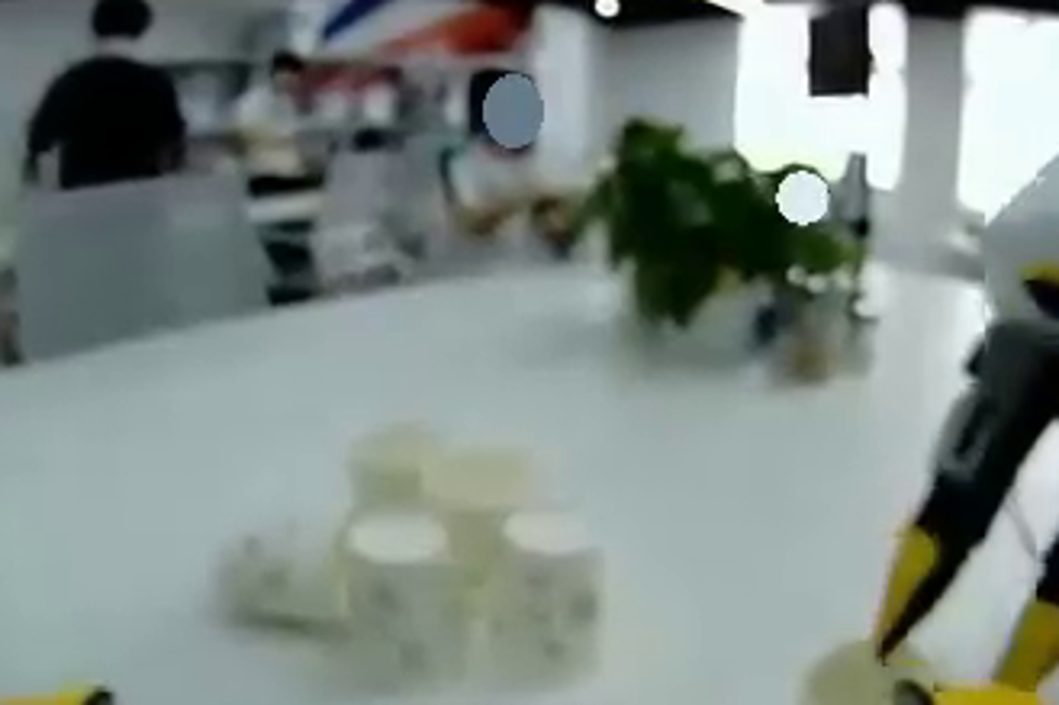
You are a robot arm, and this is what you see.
farther item, the potted plant located at (693, 223) vs the white paper cup located at (407, 626): The potted plant.
object width the white paper cup located at (407, 626): 5.9 centimeters.
